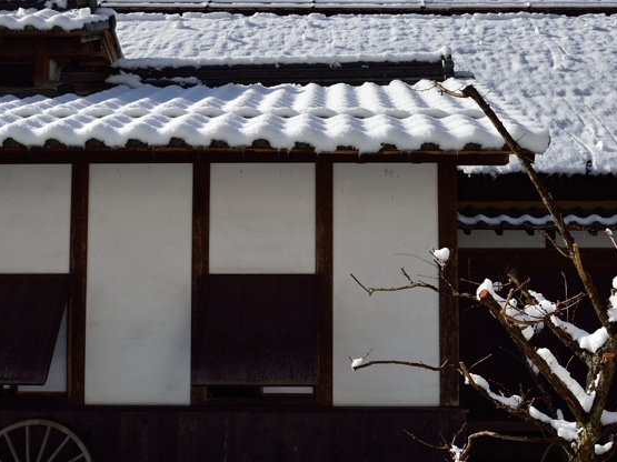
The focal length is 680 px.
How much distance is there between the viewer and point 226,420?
17.7 ft

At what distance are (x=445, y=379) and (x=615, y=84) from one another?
6.72m

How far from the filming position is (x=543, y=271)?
311 inches

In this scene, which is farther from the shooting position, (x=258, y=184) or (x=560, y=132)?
(x=560, y=132)

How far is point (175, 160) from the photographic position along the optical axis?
564 cm

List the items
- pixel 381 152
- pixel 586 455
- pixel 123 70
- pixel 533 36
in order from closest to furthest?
pixel 586 455 < pixel 381 152 < pixel 123 70 < pixel 533 36

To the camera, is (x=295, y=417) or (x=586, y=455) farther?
(x=295, y=417)

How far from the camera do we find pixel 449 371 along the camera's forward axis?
540 cm

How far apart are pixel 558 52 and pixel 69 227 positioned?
904cm

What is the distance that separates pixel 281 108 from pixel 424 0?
10.4 m

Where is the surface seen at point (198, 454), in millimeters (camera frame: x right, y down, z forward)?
(-885, 1804, 5385)

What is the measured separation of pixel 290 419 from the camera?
538cm

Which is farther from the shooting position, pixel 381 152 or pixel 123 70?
pixel 123 70

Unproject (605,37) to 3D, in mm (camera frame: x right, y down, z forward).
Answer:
(5380, -3500, 12488)

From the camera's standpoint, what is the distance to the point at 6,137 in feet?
16.9

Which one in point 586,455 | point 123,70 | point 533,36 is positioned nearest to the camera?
point 586,455

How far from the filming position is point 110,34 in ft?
23.8

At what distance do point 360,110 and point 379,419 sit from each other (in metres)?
2.53

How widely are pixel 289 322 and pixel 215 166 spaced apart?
1471mm

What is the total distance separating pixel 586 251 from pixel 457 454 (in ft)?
16.0

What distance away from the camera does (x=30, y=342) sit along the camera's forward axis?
5.28 metres

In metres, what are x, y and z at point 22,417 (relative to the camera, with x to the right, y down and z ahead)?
(-2.32, 1.52, 5.48)

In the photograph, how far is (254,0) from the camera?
15.1 meters
